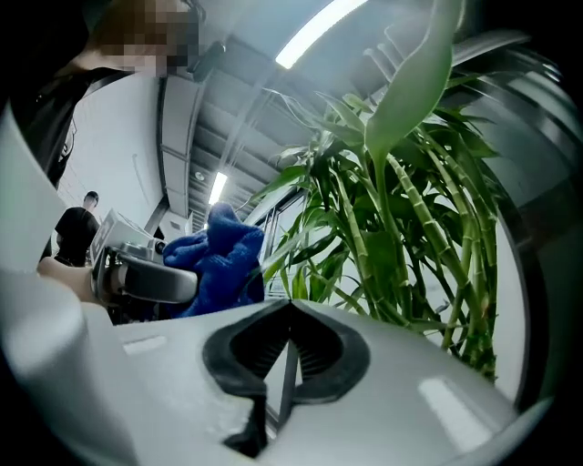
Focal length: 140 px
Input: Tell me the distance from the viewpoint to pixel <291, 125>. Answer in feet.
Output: 5.6
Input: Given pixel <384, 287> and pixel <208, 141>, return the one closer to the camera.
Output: pixel <384, 287>
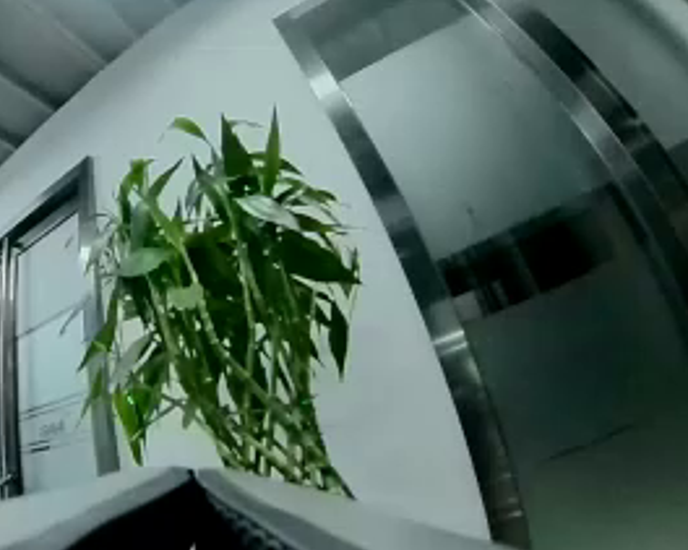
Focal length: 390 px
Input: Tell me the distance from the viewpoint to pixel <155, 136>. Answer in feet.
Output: 5.2
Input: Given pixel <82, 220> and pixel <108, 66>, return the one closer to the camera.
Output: pixel <82, 220>
